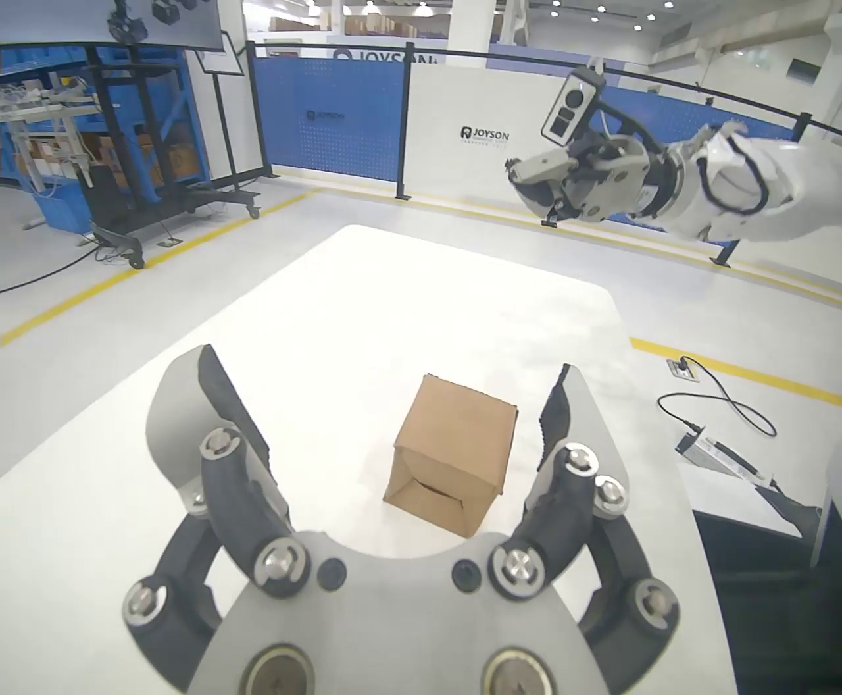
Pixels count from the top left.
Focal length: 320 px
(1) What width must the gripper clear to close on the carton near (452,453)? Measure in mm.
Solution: 76 millimeters
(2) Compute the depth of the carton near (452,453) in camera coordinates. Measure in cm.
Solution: 21.3 centimeters
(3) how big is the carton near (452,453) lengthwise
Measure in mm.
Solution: 113 millimeters
